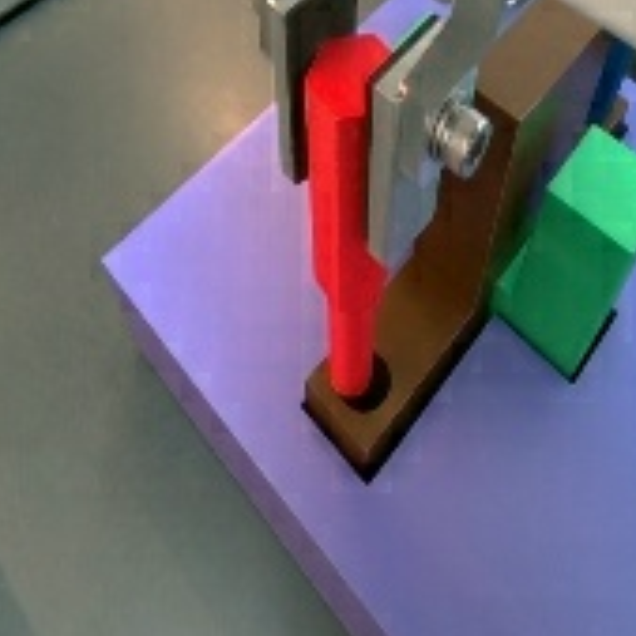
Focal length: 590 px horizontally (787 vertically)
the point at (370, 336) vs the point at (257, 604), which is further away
The point at (257, 604).

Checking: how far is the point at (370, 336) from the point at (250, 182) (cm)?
10.2 cm.

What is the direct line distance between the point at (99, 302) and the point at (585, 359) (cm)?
23.0 cm.

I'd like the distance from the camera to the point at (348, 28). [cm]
14.1 cm.

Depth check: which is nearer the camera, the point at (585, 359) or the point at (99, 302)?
The point at (585, 359).

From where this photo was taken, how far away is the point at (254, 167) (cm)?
26.7 cm.

